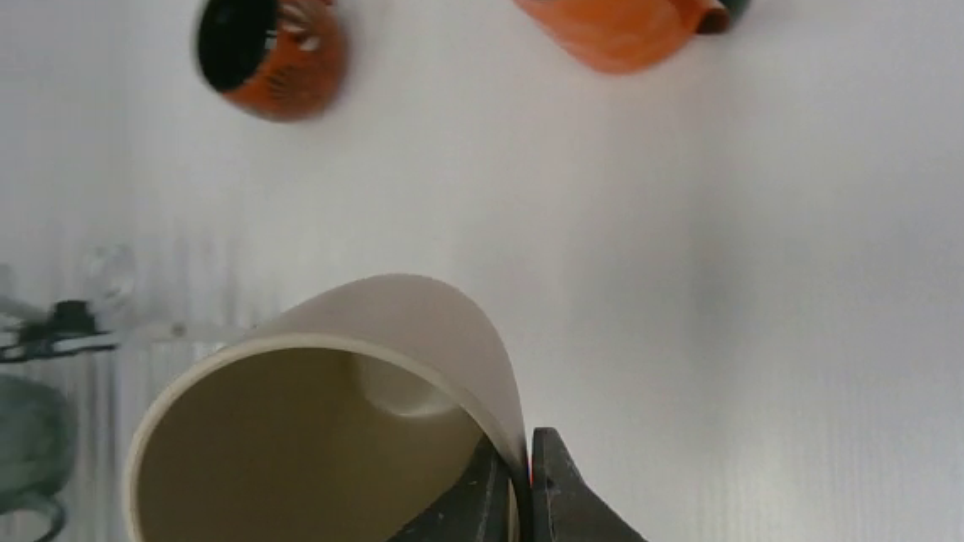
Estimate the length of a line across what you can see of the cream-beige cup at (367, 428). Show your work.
Actual size ≈ 7.0 cm
Edges: (151, 407), (526, 444)
Apparent size = √((526 - 151)² + (444 - 407)²) = 377 px
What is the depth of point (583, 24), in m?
0.28
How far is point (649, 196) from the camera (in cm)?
32.1
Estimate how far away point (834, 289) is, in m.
0.28
